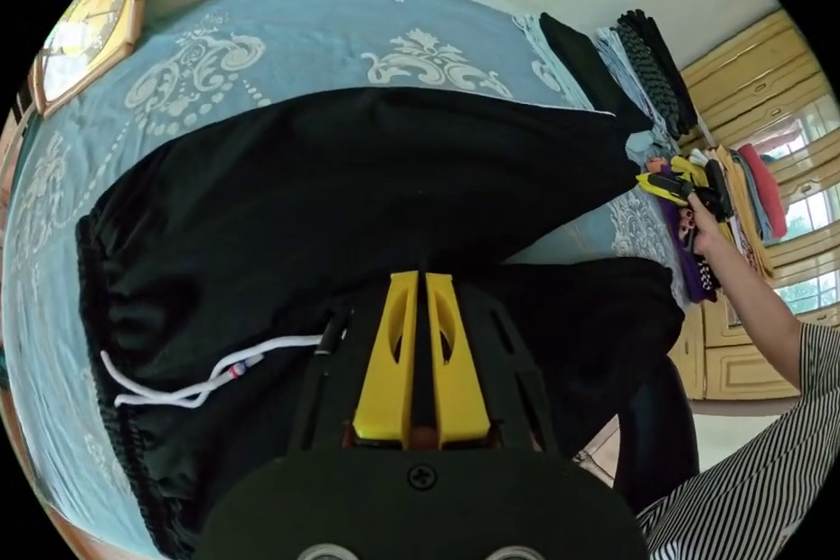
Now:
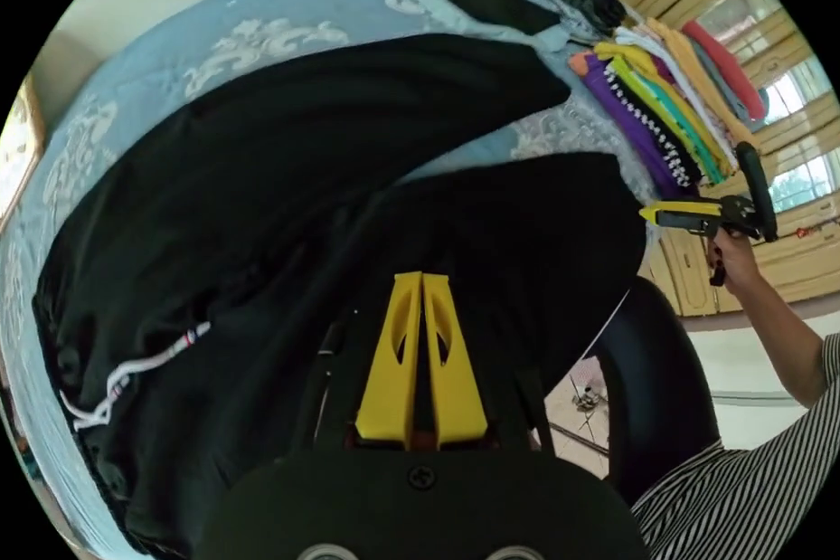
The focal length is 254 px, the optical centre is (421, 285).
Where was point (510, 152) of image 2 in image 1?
[610, 247]
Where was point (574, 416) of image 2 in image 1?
hidden
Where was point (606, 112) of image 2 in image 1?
[664, 216]
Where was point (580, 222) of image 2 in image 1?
[642, 308]
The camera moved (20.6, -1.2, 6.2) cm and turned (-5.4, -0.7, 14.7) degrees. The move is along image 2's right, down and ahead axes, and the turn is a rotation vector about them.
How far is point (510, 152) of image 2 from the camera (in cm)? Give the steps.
Match in image 1: (610, 247)
Lens distortion: too large to triangulate
Estimated depth ≈ 32.8 cm
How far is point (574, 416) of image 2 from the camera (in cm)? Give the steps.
Match in image 1: hidden, so can't triangulate
Estimated depth ≈ 107.1 cm
